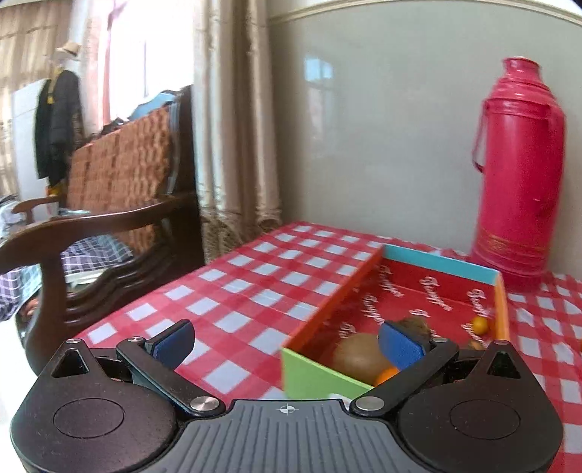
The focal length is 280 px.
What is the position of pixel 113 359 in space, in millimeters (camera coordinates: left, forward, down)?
(61, 75, 41)

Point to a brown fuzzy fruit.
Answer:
(416,326)

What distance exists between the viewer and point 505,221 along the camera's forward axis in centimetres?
31.7

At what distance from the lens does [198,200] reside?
67.1cm

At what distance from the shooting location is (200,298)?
0.350 m

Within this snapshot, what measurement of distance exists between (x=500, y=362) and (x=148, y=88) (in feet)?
5.018

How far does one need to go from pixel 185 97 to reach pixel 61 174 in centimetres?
168.7

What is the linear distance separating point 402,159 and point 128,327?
0.547 meters

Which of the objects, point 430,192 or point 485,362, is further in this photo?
point 430,192

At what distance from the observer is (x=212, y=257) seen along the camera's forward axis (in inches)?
26.87

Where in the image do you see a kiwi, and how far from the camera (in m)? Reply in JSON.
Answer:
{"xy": [359, 352], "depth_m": 0.198}

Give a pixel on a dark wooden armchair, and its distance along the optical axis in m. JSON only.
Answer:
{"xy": [99, 228], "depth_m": 0.508}

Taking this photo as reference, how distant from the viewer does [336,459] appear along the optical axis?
41 mm

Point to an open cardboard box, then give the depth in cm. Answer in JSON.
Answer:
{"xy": [325, 311], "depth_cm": 23.9}

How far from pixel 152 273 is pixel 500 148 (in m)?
0.792

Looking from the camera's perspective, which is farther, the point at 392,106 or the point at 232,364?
the point at 392,106

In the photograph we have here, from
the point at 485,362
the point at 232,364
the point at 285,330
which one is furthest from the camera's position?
the point at 285,330

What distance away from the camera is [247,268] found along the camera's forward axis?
429 millimetres

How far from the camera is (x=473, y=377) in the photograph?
62mm

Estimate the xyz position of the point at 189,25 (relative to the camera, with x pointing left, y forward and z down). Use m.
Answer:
(0.270, 0.568, -0.581)

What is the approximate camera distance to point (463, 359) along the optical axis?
77 mm
